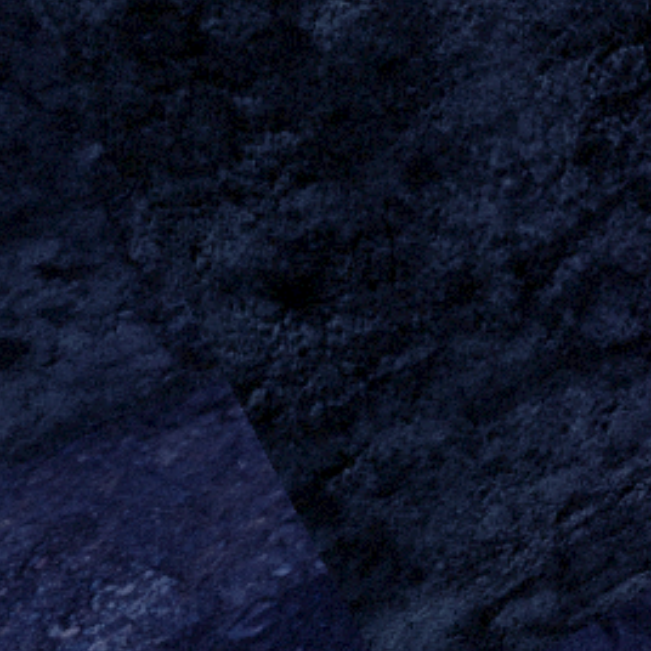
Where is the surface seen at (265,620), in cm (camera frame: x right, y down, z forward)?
(-17, 96, 268)

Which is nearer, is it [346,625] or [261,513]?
[346,625]

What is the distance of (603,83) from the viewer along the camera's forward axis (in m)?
1.54

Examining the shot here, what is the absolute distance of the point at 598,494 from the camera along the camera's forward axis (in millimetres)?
1960

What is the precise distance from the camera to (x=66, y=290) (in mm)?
4027

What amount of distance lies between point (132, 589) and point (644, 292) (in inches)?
87.4

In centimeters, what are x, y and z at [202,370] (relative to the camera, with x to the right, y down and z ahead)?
(-59, 22, 430)

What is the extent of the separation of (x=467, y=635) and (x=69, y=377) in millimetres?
2735

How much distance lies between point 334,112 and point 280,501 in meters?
2.06

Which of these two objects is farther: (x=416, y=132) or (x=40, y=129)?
(x=40, y=129)

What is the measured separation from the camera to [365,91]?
1456 mm

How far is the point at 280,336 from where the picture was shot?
1.61m

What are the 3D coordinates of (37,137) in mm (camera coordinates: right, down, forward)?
(-1213, -839, 3749)

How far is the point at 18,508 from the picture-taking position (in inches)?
155

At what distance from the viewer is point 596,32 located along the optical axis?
1.50 meters

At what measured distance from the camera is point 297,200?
1.51 meters

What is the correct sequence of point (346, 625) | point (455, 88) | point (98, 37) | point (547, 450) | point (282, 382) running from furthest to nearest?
1. point (346, 625)
2. point (547, 450)
3. point (282, 382)
4. point (455, 88)
5. point (98, 37)

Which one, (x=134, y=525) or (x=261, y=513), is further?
(x=134, y=525)

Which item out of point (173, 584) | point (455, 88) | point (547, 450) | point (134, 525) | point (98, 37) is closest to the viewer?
point (98, 37)

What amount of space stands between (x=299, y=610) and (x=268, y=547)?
14.9 inches

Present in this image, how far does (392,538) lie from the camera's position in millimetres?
1858

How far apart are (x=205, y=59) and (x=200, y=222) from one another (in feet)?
0.94

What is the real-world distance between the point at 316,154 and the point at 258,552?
190cm
